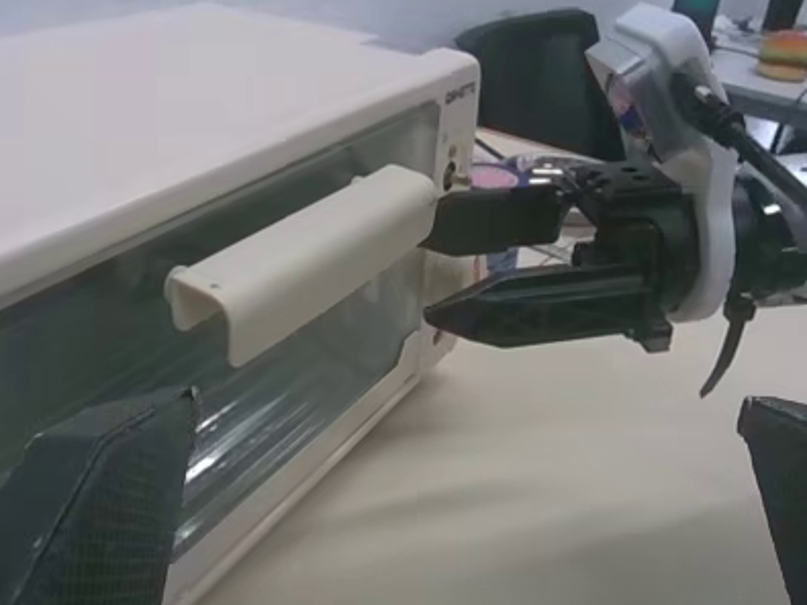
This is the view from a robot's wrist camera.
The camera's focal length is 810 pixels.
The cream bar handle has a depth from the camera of 24 centimeters.
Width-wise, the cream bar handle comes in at 3 centimeters.
